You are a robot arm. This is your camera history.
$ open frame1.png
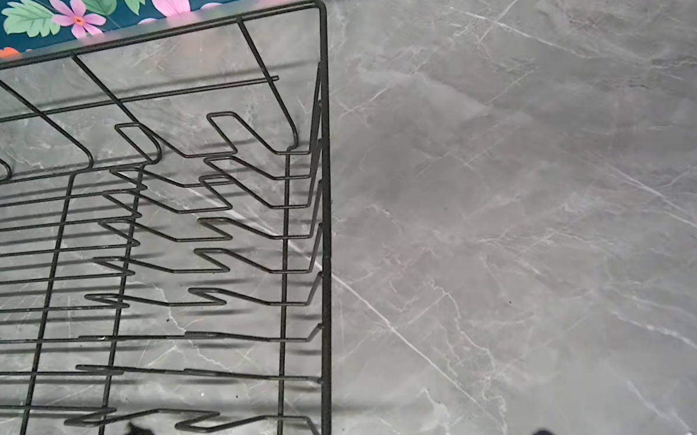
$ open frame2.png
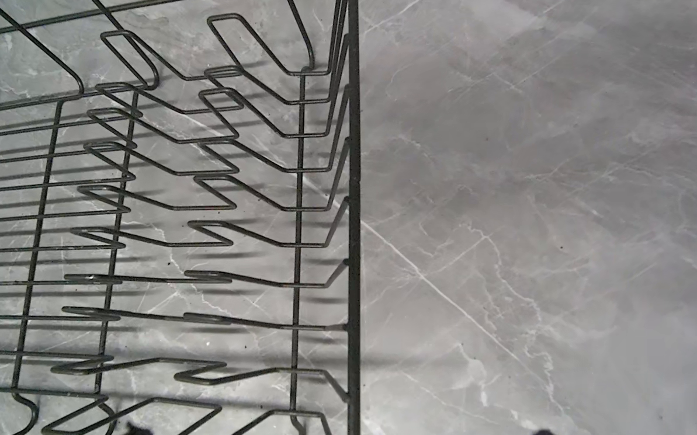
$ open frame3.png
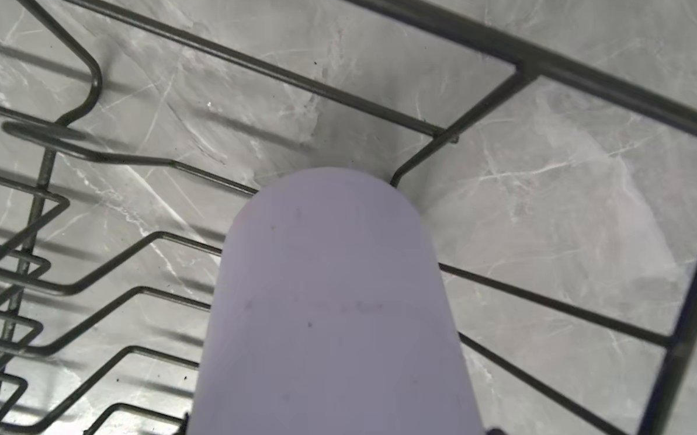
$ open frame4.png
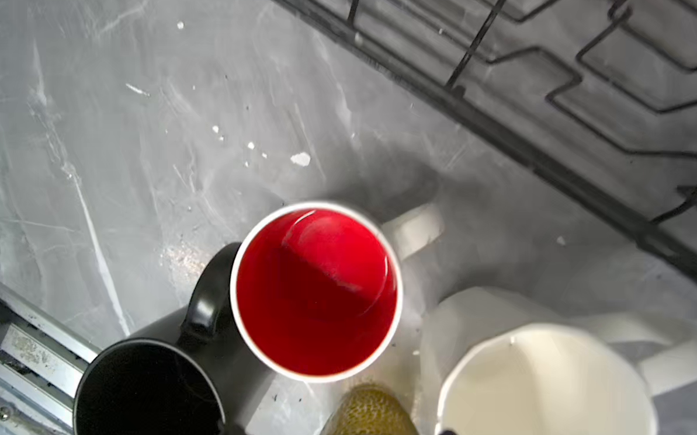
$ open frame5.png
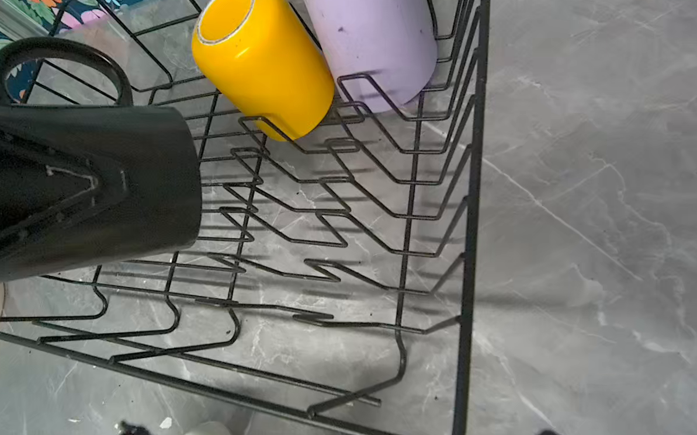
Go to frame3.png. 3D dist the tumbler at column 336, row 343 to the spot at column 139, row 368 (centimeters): 15
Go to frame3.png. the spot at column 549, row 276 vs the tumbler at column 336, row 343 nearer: tumbler at column 336, row 343
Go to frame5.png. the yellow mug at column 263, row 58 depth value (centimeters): 28
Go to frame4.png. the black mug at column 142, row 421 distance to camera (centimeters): 22
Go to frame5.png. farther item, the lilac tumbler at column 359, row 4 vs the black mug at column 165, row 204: lilac tumbler
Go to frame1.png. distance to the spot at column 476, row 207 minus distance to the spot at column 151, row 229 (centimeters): -5
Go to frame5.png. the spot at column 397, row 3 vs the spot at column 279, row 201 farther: spot at column 279, row 201
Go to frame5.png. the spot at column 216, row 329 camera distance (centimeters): 35
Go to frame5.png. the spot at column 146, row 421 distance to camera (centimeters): 35
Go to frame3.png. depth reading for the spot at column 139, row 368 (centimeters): 19
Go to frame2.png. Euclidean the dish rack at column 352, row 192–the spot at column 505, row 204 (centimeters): 14
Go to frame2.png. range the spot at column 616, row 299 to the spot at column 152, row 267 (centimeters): 33
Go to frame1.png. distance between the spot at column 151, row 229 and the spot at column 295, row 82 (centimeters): 20
